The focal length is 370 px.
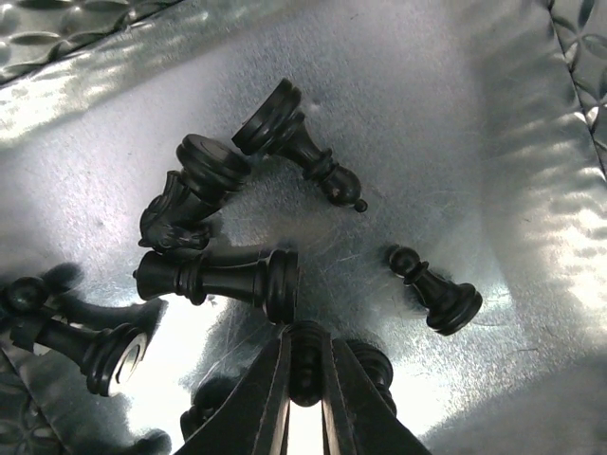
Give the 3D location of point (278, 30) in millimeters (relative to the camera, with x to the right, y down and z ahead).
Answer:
(-7, -50, 93)

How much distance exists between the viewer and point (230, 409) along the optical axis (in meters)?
0.06

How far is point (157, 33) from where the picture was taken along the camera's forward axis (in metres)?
0.09

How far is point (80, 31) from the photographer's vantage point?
0.08 m

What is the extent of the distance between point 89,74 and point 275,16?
4.9 cm

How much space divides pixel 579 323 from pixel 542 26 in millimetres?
84

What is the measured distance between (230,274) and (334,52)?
6.2 centimetres

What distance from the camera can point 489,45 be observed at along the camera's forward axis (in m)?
0.10

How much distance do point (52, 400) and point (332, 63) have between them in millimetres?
119

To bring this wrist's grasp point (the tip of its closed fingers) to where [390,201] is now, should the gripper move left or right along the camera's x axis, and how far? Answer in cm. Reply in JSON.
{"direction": "right", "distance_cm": 2.2}

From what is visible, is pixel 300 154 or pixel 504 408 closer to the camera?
pixel 300 154

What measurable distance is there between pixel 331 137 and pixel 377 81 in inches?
0.75

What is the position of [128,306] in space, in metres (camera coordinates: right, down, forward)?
(-0.048, 0.021, 0.100)

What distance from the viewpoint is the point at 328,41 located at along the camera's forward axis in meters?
0.09

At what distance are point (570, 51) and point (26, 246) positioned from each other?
0.15m

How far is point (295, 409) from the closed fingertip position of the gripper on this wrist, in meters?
0.02

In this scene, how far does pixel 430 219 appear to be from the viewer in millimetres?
102

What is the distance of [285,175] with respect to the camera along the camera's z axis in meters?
0.10

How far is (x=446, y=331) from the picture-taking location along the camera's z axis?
92 mm

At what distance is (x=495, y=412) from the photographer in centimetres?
11.0

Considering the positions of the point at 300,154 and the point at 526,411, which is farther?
the point at 526,411

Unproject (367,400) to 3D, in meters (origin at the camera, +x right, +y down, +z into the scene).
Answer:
(0.010, 0.028, 0.061)

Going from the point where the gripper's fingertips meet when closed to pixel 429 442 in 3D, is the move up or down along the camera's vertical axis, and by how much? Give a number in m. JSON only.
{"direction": "down", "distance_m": 0.030}

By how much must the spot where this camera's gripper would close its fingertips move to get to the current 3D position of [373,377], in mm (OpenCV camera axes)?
(17, 5, 0)
